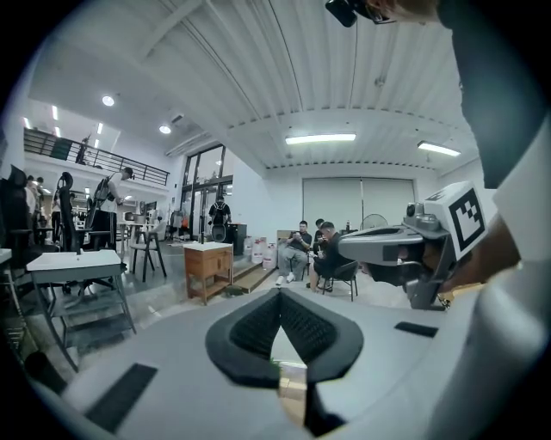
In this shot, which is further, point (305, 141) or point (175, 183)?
point (175, 183)

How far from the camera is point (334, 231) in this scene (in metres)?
1.720

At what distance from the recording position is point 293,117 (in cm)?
173.4

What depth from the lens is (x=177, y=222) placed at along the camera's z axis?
5.043m

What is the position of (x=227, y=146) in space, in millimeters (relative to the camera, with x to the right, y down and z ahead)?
(-963, -1489, 2277)

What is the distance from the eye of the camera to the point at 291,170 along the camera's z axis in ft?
11.958

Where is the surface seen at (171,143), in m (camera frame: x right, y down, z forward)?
(-5.670, -4.220, 5.287)

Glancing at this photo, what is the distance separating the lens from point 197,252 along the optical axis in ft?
4.640

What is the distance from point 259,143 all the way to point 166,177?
663.8 centimetres

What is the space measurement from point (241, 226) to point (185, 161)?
558.0 centimetres

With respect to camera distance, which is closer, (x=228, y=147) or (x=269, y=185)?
(x=228, y=147)

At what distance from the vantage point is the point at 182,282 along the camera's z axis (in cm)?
141.6

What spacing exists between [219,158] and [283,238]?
4.571 m

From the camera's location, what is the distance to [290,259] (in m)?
2.457

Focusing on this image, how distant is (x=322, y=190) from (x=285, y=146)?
1.639 metres

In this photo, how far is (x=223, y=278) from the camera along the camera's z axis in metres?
1.947

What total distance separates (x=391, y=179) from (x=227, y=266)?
15.035 feet

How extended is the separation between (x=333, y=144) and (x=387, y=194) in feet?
7.133

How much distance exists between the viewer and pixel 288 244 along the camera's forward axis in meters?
2.754

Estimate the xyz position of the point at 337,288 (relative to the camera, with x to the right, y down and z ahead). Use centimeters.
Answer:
(103.4, 114.6, 195.9)

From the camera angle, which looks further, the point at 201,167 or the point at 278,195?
the point at 201,167

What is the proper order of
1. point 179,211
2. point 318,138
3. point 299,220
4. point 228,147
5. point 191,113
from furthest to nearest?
point 179,211, point 299,220, point 228,147, point 318,138, point 191,113

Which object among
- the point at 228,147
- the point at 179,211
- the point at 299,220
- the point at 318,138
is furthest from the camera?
the point at 179,211
